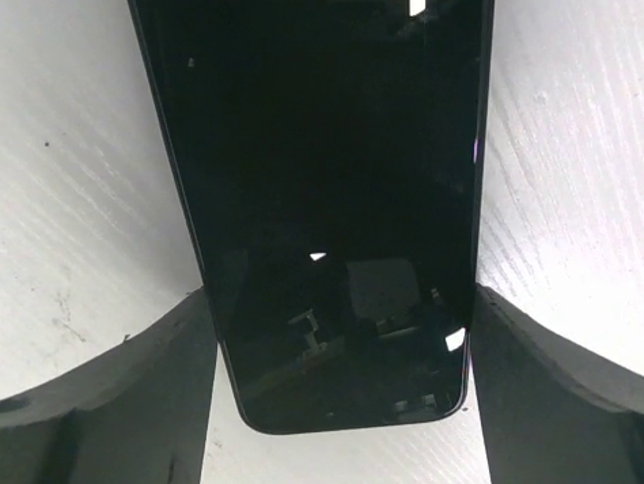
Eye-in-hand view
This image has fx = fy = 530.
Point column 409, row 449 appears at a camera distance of 8 cm.
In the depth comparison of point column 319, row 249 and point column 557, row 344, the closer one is point column 557, row 344.
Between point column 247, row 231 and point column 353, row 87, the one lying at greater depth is point column 247, row 231.
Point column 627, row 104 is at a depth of 12 cm.
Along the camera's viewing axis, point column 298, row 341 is 11 cm out.
